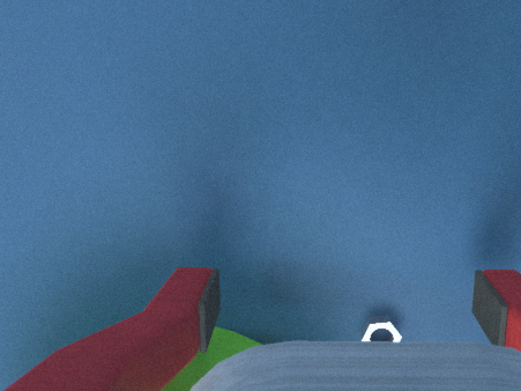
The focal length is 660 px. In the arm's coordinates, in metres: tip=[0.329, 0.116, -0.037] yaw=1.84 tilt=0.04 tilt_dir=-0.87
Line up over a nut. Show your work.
Nut: pixel (380, 324)
Going straight down, the gripper lands at: (345, 272)
Error right in the picture ~ 0.010 m
Error up in the picture ~ -0.013 m
Picture right, in the arm's axes = (cos(yaw), sin(yaw)) = (cos(1.84), sin(1.84)) = (-0.266, 0.964)
Picture up, in the arm's axes = (-sin(yaw), cos(yaw)) = (-0.964, -0.266)
Move = error right * picture right + error up * picture up = 0.010 * (-0.266, 0.964) + (-0.013) * (-0.964, -0.266) = (0.010, 0.013) m
New position = tip + move = (0.329, 0.116) + (0.010, 0.013) = (0.339, 0.129) m
Distance to move = sqrt(0.010**2 + 0.013**2) = 0.016 m
Lined up before moving (within 0.02 m)? 0.016 < 0.02, so yes
